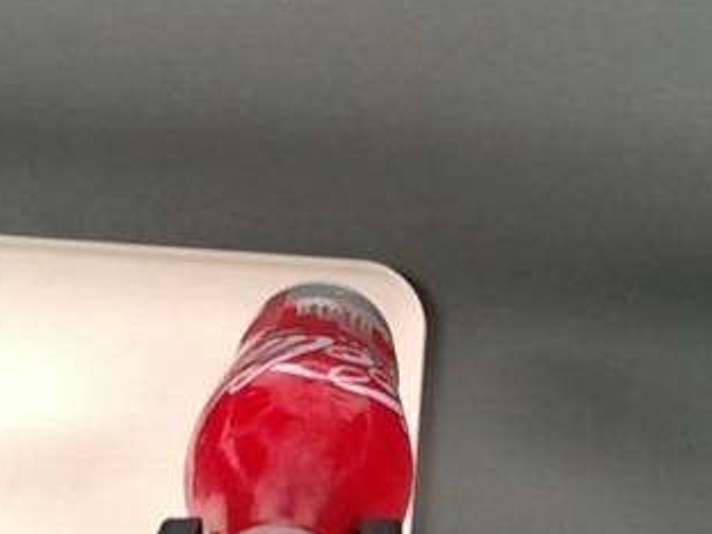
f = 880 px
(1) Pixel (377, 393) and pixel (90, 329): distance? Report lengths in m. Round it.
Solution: 0.34
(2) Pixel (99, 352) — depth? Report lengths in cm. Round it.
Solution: 49
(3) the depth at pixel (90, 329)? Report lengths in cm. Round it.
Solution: 49
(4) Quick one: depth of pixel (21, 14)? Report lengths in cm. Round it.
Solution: 51
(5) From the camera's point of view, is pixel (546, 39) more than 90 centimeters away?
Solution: no
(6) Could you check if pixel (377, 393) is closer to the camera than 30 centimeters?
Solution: yes
